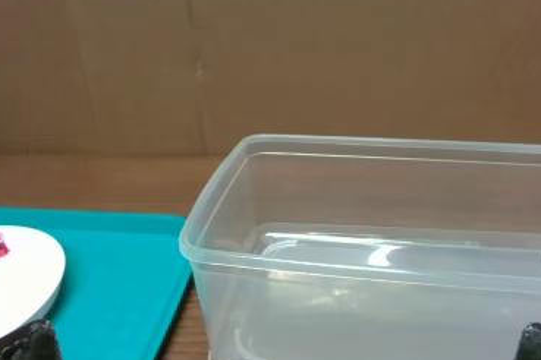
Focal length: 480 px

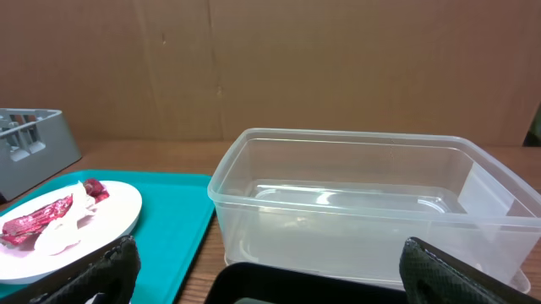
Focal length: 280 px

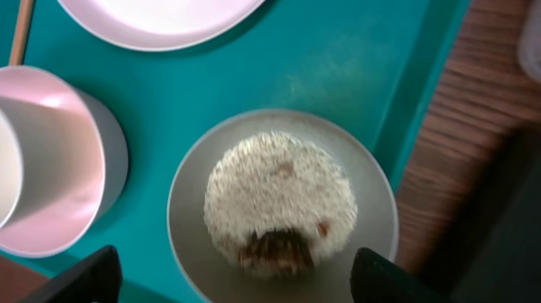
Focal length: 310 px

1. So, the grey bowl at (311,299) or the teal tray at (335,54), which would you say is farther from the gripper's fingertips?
The teal tray.
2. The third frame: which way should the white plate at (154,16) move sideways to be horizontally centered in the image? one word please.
Right.
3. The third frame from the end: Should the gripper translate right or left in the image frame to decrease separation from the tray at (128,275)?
Left.
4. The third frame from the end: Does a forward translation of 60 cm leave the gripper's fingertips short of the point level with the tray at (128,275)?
No.
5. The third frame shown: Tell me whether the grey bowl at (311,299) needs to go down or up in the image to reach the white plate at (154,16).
Up.
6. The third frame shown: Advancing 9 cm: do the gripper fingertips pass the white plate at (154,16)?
No.
